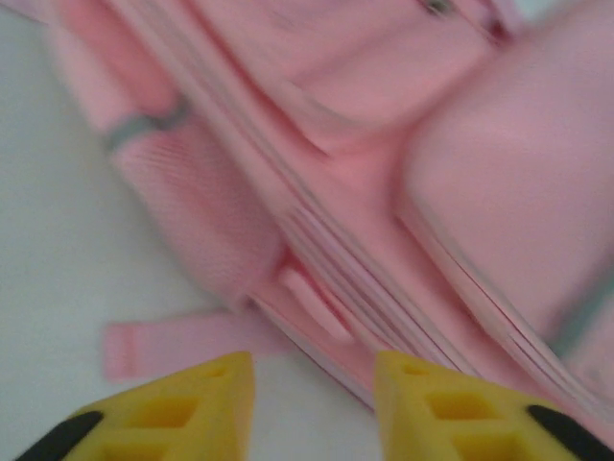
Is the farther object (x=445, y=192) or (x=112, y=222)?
(x=112, y=222)

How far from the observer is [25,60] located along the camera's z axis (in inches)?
7.93

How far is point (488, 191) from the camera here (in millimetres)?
148

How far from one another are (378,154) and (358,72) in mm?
34

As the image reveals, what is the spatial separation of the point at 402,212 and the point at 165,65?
109 millimetres

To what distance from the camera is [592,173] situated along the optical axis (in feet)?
0.533

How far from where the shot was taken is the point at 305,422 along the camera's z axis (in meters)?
0.195

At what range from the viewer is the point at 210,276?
0.514 feet

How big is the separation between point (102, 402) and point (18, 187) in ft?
0.550

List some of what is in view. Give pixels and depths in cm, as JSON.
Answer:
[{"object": "loose strap", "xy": [163, 344], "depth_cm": 18.5}]

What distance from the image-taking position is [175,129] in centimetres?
16.0

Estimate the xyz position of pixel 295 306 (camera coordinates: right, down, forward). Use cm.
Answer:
(-0.5, 3.4, 16.1)

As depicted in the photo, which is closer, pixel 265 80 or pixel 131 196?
pixel 265 80

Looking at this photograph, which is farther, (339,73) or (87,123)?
(87,123)

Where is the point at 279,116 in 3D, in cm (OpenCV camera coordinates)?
(-1.1, -4.3, 14.4)

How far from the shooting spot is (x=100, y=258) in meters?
0.188

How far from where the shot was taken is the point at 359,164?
15.1cm

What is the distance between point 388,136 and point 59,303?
0.170m
